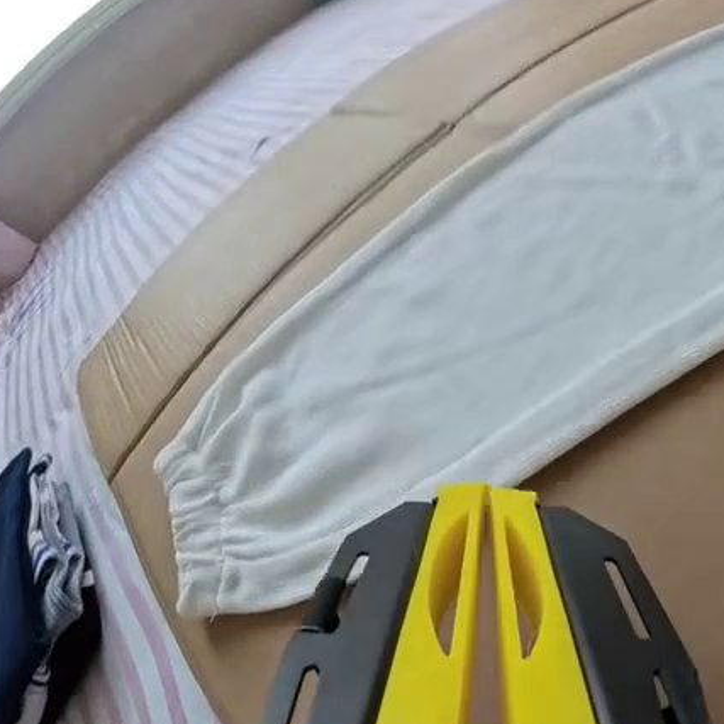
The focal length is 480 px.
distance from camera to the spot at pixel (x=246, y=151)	113 cm
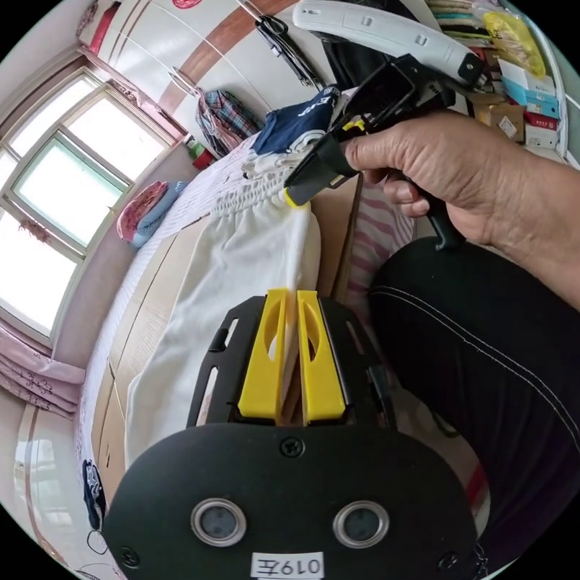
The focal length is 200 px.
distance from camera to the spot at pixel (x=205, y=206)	111 cm
